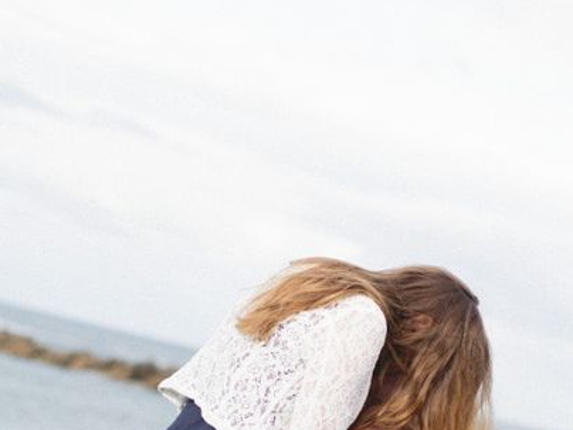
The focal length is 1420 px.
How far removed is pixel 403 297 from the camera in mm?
2697

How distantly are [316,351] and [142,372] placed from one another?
53.1m

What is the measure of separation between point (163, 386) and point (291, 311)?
389 millimetres

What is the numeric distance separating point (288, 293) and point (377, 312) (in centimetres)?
20

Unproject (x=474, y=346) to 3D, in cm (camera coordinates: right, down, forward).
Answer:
(36, 25, 272)

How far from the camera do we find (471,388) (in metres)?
2.73

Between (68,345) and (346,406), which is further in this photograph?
(68,345)

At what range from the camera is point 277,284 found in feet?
9.00

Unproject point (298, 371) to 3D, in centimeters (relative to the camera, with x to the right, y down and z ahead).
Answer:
(2, 28, 259)

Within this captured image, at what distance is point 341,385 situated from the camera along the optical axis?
100 inches

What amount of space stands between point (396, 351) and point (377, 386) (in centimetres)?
9

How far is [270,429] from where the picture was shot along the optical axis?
2619 millimetres

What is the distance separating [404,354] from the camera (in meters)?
2.70

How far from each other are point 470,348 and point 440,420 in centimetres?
15

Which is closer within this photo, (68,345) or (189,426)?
(189,426)

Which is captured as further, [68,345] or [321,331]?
[68,345]

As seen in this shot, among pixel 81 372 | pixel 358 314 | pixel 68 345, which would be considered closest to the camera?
pixel 358 314

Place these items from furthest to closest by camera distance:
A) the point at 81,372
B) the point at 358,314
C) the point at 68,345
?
the point at 68,345 → the point at 81,372 → the point at 358,314

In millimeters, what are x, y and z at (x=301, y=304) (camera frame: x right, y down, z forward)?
(28, 165, 2636)

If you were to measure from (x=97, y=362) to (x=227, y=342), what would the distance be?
54.2 m

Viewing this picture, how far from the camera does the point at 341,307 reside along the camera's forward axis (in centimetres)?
257

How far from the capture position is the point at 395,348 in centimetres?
270

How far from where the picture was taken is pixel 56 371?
54.6m
